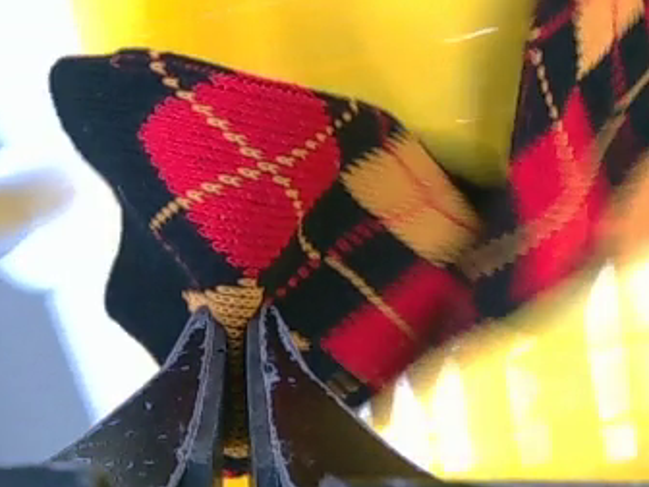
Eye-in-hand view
Estimate how far pixel (290, 468) lies from pixel (599, 416) in the physical scene. Give it in millimetres.
Answer:
roughly 202 millimetres
Is the separation between pixel (236, 242) and the camera under 67 millimetres? (Y/N)
Answer:
N
Give me the direct distance from pixel (236, 242) to pixel (427, 124). Give it in millimetres.
Answer:
I get 131 millimetres.
Is the camera more than 200 millimetres away from pixel (290, 468)? (Y/N)
Answer:
N
pixel (427, 124) further from lens than pixel (62, 352)
(Y/N)
Answer:
N
Pixel (68, 350): less than 600 millimetres from camera? (Y/N)
Answer:
Y
what depth is pixel (248, 62) at
Give it in millimetres.
Answer:
About 262 millimetres.
Pixel (599, 416) — depth? Give it in millimetres.
Answer:
251 millimetres.
